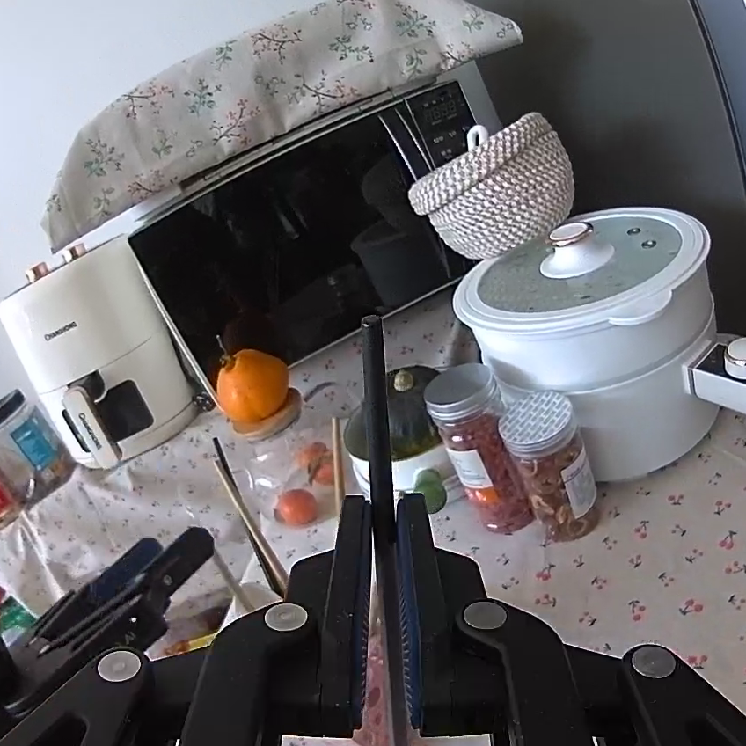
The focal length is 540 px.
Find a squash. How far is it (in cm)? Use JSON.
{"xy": [252, 383], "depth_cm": 53.4}
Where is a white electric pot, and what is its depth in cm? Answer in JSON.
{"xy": [604, 311], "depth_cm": 35.2}
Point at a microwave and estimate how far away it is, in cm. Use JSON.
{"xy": [273, 252], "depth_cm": 61.9}
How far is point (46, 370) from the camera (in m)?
0.644
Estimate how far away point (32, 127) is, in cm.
73.3
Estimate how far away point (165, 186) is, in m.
0.527
